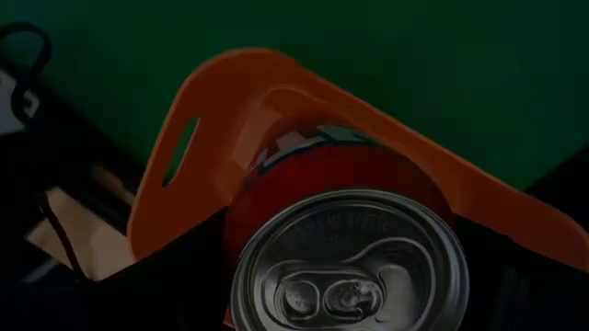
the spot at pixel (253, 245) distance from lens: 7.1 cm.
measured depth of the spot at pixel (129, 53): 27.1 cm.
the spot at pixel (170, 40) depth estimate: 26.6 cm.
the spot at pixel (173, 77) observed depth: 27.7 cm.
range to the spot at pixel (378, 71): 27.2 cm.
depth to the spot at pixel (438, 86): 27.7 cm.
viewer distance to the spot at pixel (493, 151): 29.8 cm.
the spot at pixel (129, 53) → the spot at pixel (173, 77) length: 4.4 cm.
